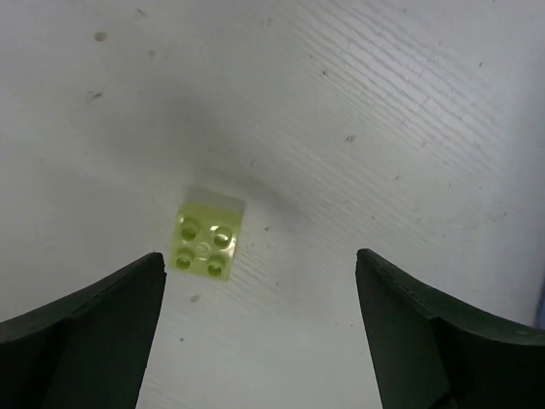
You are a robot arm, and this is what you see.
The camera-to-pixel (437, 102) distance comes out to 190 mm.
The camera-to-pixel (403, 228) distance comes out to 210 mm.
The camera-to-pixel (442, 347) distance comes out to 72 mm.
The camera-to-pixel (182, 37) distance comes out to 180 mm.
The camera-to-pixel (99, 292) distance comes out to 101 mm.
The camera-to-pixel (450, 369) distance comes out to 69 mm.
